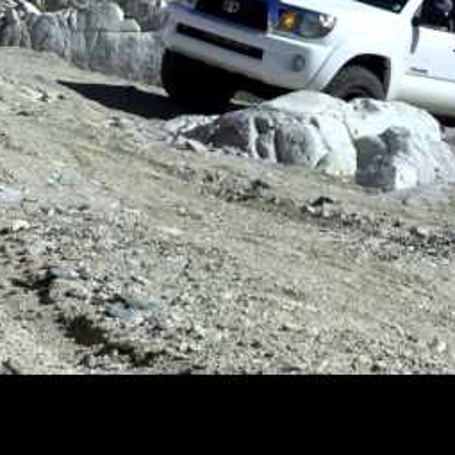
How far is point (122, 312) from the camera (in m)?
6.010
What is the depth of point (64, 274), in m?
6.574
